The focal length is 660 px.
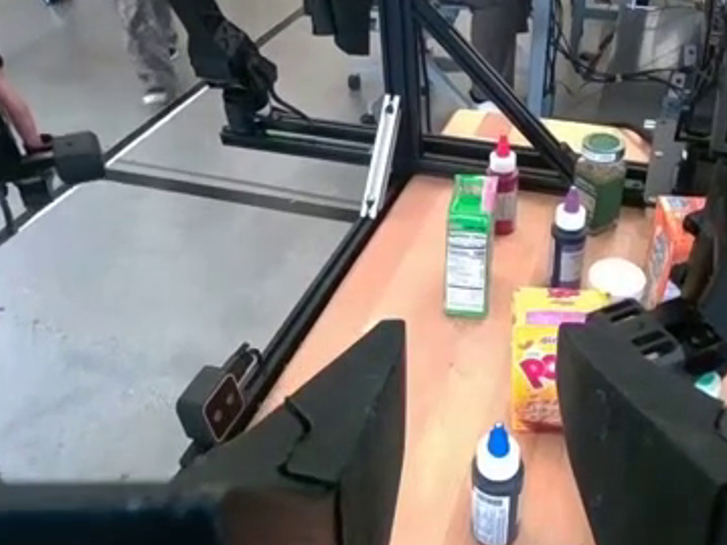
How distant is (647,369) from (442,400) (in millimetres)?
502

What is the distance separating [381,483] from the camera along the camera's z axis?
0.082m

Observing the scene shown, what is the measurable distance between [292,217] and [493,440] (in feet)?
6.239

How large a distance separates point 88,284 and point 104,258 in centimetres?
12.5

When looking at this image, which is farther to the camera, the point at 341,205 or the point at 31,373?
the point at 341,205

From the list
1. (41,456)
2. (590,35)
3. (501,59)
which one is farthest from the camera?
(590,35)

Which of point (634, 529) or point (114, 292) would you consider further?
point (114, 292)

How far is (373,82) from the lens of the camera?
117.80 inches

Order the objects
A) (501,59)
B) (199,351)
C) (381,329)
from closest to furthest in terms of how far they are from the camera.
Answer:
(381,329) < (199,351) < (501,59)

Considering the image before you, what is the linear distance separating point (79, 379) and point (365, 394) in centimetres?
190.3

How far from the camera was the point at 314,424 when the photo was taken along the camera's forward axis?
0.071m

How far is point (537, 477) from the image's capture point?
0.506 metres

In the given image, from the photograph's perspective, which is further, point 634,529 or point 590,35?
point 590,35

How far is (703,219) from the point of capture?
363 millimetres

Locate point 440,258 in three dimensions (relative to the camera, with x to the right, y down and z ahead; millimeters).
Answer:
(86, -16, 719)

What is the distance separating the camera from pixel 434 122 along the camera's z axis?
3.142 feet

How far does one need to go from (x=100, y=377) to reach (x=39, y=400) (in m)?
0.149

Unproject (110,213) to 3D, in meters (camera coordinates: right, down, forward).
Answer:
(-0.883, -0.211, 2.405)

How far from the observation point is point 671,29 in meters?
2.639

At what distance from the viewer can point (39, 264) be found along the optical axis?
2.216 meters

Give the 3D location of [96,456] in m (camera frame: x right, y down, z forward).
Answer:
(-0.616, 0.427, 1.621)

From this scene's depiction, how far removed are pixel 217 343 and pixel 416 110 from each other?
1.212 meters

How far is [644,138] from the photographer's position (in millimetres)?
855
